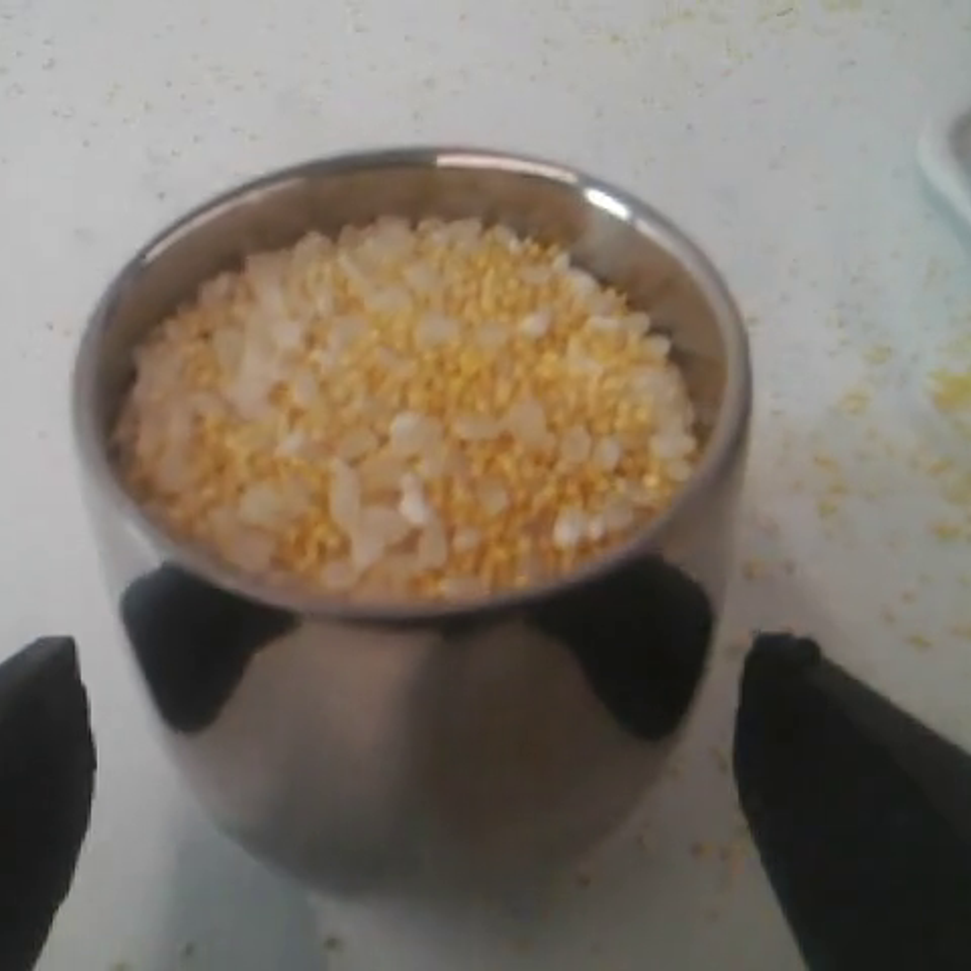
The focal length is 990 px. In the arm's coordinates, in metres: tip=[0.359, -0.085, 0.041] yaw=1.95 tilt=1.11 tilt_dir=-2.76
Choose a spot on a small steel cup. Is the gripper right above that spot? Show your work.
Small steel cup: at (379, 747)
Going straight down, the gripper lands at: (415, 706)
Offset right in the picture ~ -0.004 m
Offset up in the picture ~ -0.017 m
Picture right, in the arm's axes = (cos(yaw), sin(yaw)) = (cos(1.95), sin(1.95)) = (-0.370, 0.929)
Picture up, in the arm's axes = (-sin(yaw), cos(yaw)) = (-0.929, -0.370)
Move = offset right * picture right + offset up * picture up = -0.004 * (-0.370, 0.929) + (-0.017) * (-0.929, -0.370) = (0.017, 0.003) m
New position = tip + move = (0.359, -0.085) + (0.017, 0.003) = (0.376, -0.082) m
Length of the move = sqrt(0.017**2 + 0.003**2) = 0.017 m
Lined up (within 0.02 m)? 0.017 < 0.02, so yes
